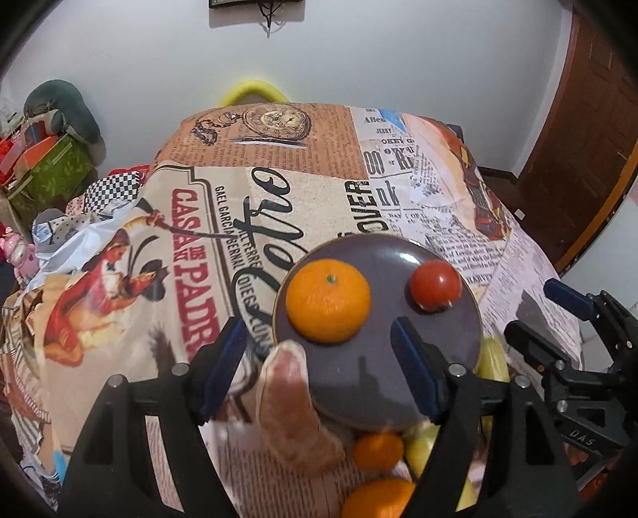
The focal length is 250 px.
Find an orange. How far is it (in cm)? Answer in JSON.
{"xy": [329, 294], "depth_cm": 17.4}
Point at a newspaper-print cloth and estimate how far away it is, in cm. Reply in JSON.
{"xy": [251, 186], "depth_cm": 33.0}
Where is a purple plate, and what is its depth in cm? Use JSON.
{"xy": [355, 378], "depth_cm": 18.1}
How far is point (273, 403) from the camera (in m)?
0.145
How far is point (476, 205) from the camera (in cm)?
33.9
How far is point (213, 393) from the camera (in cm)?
6.7
